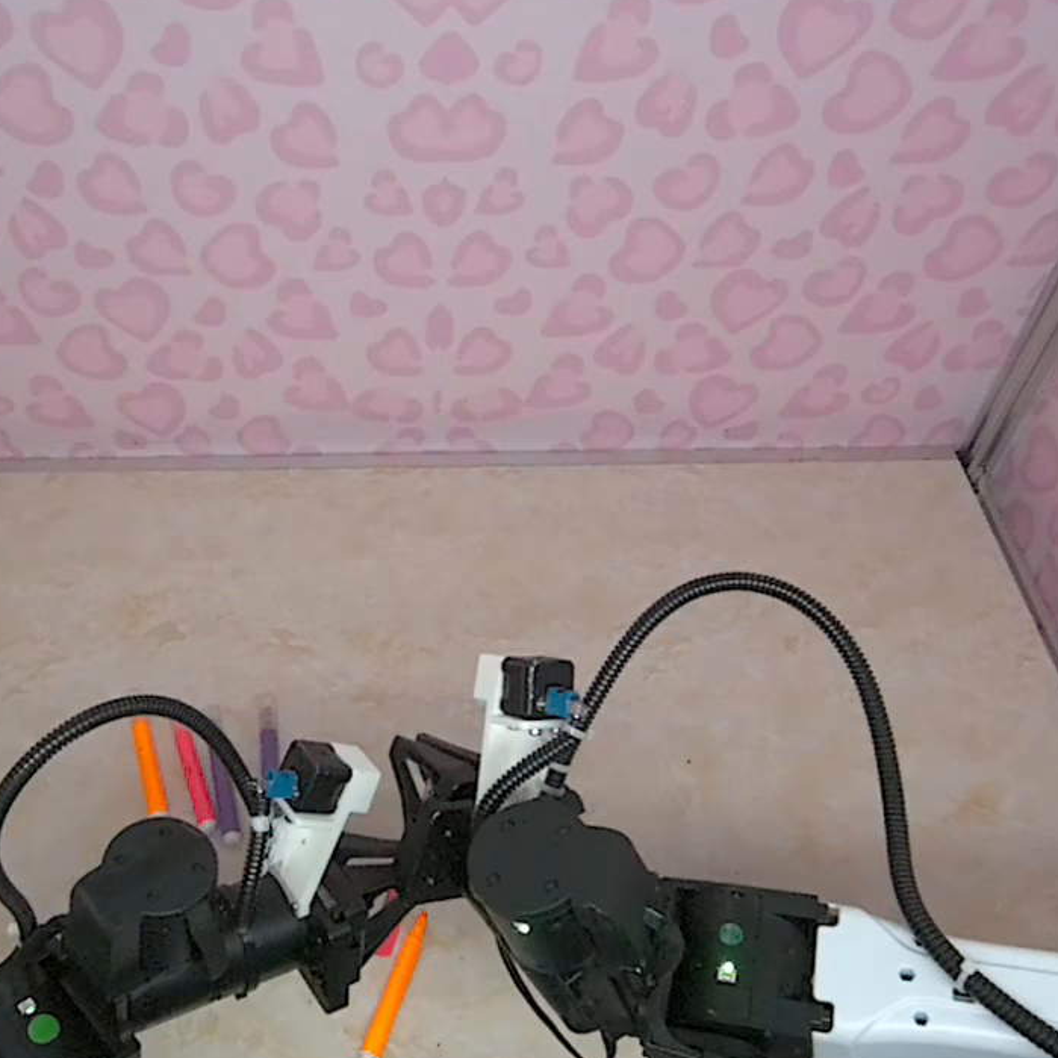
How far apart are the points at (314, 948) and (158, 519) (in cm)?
65.1
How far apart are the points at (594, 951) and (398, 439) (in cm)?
80.9
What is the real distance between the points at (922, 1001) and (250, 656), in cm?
70.1
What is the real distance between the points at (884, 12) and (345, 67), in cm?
43.6
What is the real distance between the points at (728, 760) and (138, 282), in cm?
70.8
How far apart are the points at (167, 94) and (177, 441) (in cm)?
39.6
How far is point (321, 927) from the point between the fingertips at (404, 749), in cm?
12.7
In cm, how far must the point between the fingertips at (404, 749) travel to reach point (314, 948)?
13.0
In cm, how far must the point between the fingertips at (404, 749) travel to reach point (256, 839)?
13.4
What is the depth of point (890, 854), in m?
0.520
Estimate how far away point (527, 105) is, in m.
0.967
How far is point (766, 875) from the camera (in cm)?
93.6
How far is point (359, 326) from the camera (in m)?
1.137
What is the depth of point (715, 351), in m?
1.166
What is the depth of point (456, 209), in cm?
104.3
